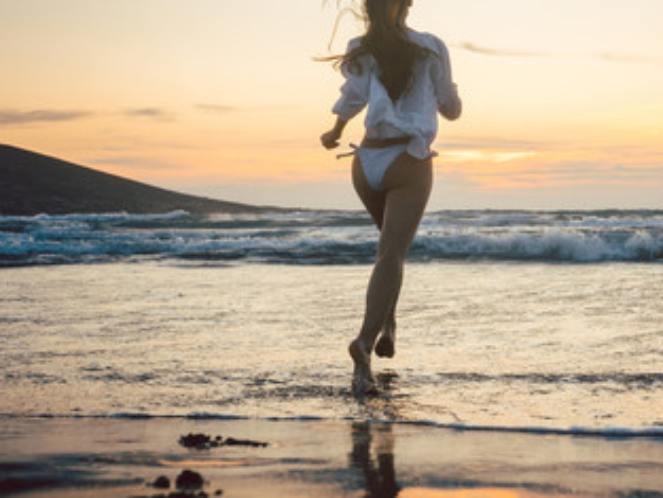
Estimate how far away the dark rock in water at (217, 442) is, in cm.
269.1
